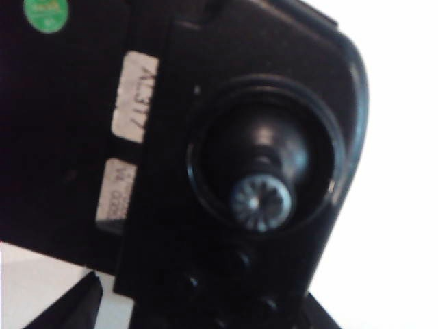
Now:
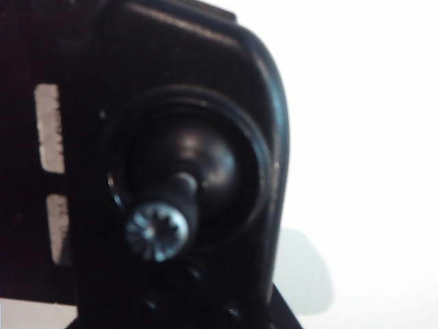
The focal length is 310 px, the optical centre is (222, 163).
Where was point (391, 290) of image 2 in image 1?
[419, 313]
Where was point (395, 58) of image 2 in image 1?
out of view
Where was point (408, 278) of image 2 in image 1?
out of view
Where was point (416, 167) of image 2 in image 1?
out of view
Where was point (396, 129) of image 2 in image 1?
out of view
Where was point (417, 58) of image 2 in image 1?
out of view
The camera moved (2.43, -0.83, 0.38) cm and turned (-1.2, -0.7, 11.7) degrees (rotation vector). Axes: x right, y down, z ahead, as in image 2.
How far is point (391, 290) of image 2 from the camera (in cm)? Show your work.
Match in image 1: (419, 313)
Lens distortion: small
Without the rotation = (419, 313) rotated by (1.2, 0.7, -11.7) degrees = (448, 263)
Shift in x = 448 - 391 = 57 px
Pixels from centre = 448 - 222 = 226 px
Depth = (focal length * move right - pixels from centre * move ahead) / shift = (310 * 2.43 - 226 * 0.38) / 57 = (753.3 - 85.88) / 57 = 667.42 / 57 = 11.7 cm
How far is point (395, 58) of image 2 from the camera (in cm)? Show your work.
Match in image 1: out of view, so can't triangulate
Depth by eye ~ 8.6 cm
